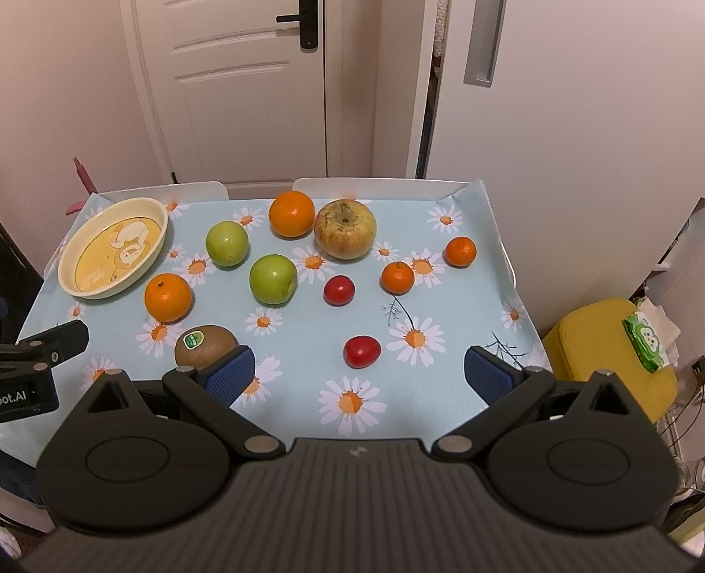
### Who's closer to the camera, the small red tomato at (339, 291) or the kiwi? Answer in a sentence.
Between the kiwi and the small red tomato at (339, 291), the nearer to the camera turns out to be the kiwi.

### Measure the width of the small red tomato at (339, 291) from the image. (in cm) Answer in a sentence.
The true width of the small red tomato at (339, 291) is 3.3 centimeters.

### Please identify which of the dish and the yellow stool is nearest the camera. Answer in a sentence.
Between the dish and the yellow stool, the one closer to the camera is the dish.

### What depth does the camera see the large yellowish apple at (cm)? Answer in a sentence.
The z-distance from the camera to the large yellowish apple is 36.8 centimeters.

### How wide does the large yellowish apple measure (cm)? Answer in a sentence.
Measured across, the large yellowish apple comes to 7.3 centimeters.

